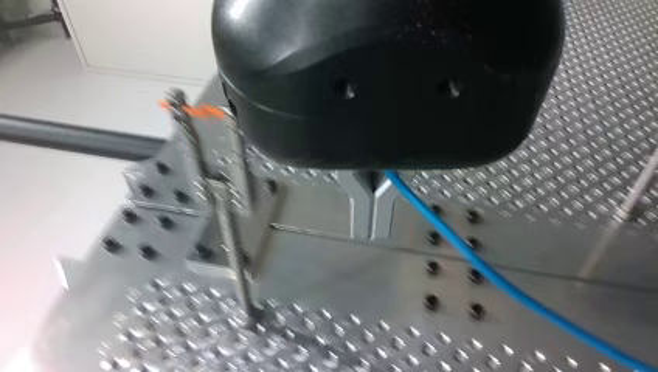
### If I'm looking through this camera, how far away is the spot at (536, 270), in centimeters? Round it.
Looks like 35 centimeters.

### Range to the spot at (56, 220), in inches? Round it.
The depth is 52 inches.

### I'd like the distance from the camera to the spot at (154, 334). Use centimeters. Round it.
It's roughly 31 centimeters from the lens.

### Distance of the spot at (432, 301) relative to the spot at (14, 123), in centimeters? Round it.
Just about 47 centimeters.

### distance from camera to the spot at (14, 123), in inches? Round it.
About 20 inches.

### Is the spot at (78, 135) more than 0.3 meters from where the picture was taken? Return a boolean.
True

